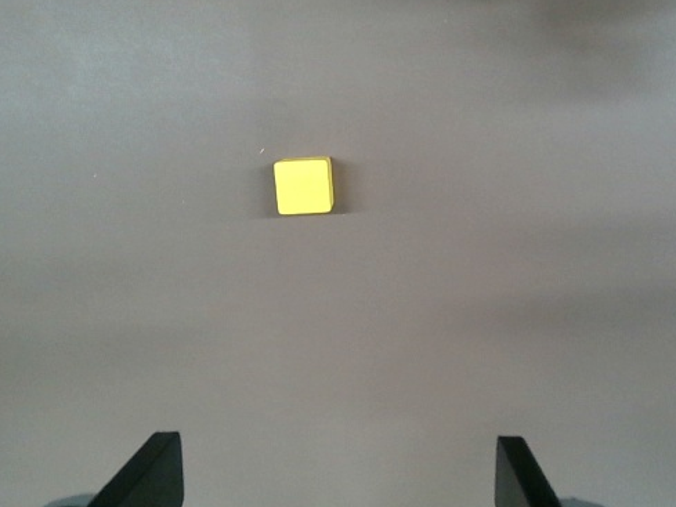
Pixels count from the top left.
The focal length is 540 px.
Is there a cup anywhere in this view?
No, there isn't.
The spot at pixel (2,330) or the yellow block at pixel (304,185): which one is nearer the camera?
yellow block at pixel (304,185)
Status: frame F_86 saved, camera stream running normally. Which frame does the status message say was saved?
F_86
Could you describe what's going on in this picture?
A small yellow block with rounded edges sits alone on a plain grayish surface, with soft shadows on either side of it. Two dark gripper fingers poke in from the bottom of the view, and nothing is held between them.
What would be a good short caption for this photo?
Lone yellow block on a gray surface
What is the distance between the camera and the counter at pixel (556,267)? (in cm)
55.7
